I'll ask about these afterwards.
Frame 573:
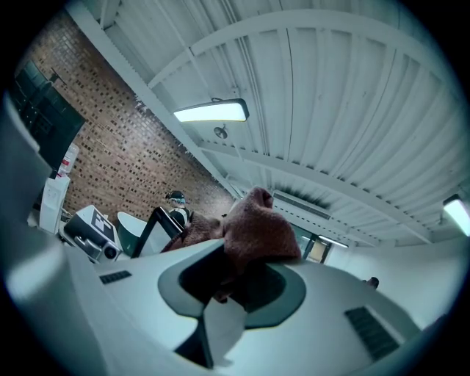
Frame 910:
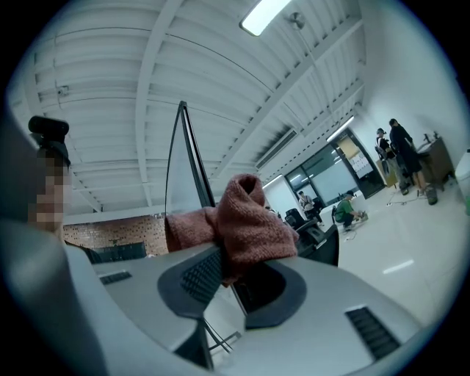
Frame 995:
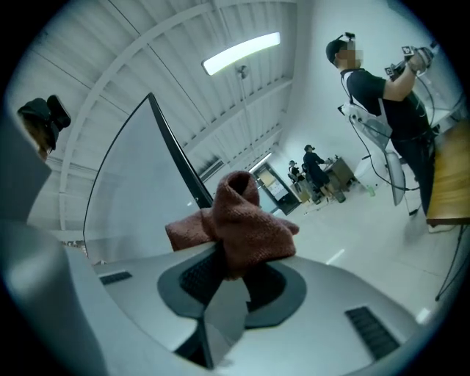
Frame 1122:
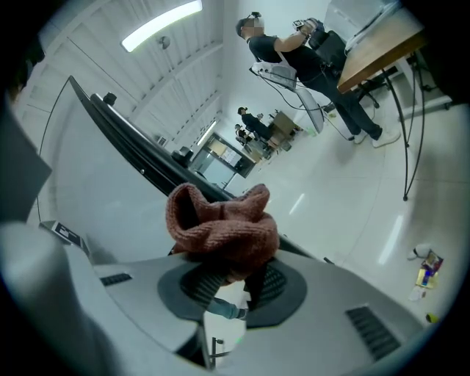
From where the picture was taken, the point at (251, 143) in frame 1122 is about 3.6 metres away.
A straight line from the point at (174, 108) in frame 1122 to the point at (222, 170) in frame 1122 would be 3.0 metres long.
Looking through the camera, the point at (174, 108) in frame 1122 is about 2.2 metres away.
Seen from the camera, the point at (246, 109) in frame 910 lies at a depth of 1.5 metres.
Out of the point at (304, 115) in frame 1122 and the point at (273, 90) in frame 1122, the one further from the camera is the point at (273, 90) in frame 1122.
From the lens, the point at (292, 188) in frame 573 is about 2.3 metres away.
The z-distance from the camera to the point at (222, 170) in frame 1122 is 4.7 metres.
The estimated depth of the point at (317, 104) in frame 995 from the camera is 1.7 metres.
